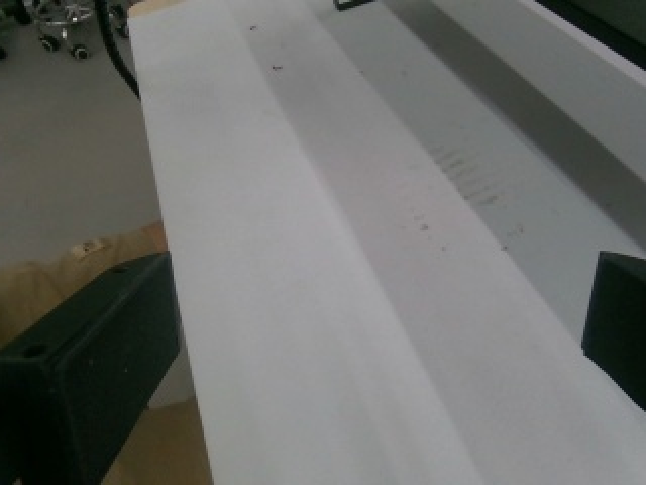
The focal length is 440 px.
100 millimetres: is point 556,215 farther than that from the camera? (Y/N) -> Y
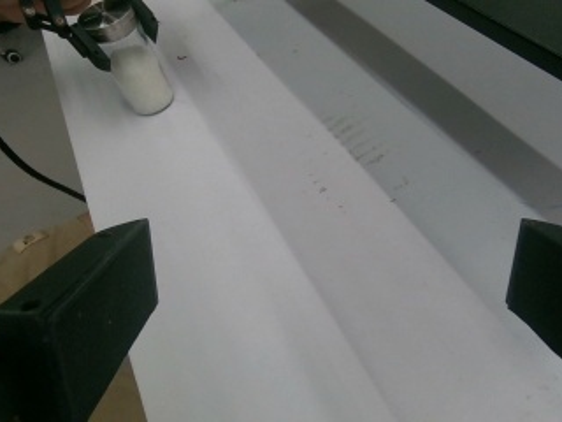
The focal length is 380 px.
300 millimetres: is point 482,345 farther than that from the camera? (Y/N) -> N
